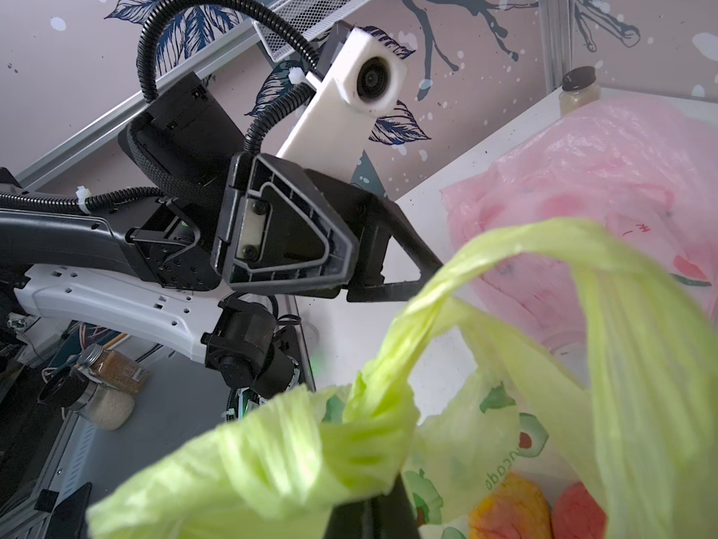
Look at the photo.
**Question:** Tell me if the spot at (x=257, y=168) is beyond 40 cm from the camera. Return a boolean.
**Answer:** false

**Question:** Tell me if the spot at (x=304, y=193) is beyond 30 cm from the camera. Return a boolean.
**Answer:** false

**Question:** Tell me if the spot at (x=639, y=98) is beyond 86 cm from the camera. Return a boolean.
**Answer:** false

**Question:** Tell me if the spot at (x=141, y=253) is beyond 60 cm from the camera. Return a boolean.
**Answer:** false

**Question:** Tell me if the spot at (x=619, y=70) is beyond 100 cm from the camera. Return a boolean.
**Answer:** false

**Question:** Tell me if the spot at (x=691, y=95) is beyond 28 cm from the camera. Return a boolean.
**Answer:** true

